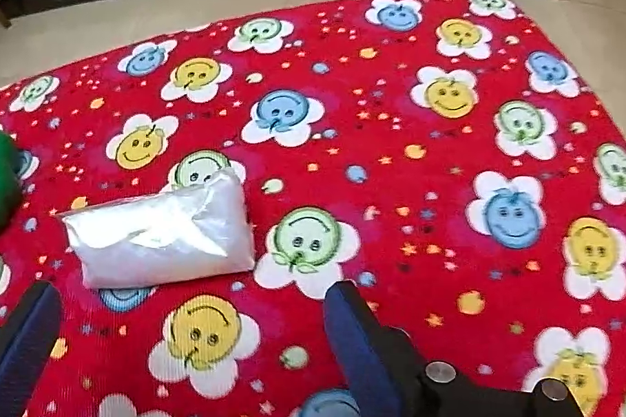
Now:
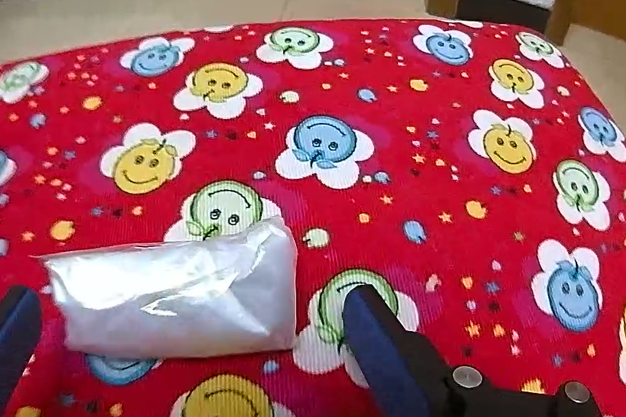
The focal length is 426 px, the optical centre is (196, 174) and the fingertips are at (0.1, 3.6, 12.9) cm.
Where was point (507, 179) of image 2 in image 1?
[447, 124]
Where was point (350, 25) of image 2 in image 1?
[310, 9]
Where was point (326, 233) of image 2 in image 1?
[281, 182]
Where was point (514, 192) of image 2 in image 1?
[453, 134]
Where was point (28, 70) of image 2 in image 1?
[43, 83]
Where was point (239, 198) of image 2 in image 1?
[212, 162]
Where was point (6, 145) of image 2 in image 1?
[30, 146]
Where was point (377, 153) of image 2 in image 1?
[327, 114]
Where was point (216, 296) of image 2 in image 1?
[186, 230]
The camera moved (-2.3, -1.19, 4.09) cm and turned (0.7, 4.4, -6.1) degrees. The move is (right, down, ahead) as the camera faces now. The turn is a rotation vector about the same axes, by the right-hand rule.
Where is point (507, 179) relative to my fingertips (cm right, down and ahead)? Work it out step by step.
In image 1: (447, 124)
Lens distortion: too large to triangulate
Estimated depth ≈ 14.1 cm
Right of the camera ≈ 12.8 cm
Down from the camera ≈ 0.2 cm
Offset = (right, down, depth) - fingertips = (12.8, 0.2, 14.1) - (0.1, 3.6, 12.9) = (12.7, -3.4, 1.2) cm
Is that point where the fingertips would close? no
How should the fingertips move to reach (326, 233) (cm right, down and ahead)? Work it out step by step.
In image 1: (281, 182)
Lens distortion: small
Corrected for the turn = (281, 182) rotated by (-0.7, -4.4, 6.1) degrees = (246, 194)
Shift in x = 246 - 326 = -80 px
Pixels from centre = 246 - 196 = 50 px
Depth = (focal length * move right - pixels from centre * move ahead) / shift = (426 * (-2.3) - 50 * 4.09) / (-80) = (-979.8 - 204.5) / (-80) = -1184.3 / (-80) = 14.8 cm
Right of the camera ≈ 4.7 cm
Down from the camera ≈ 2.1 cm
Offset = (right, down, depth) - fingertips = (4.7, 2.1, 14.8) - (0.1, 3.6, 12.9) = (4.6, -1.5, 1.9) cm
Is that point where the fingertips would close? no
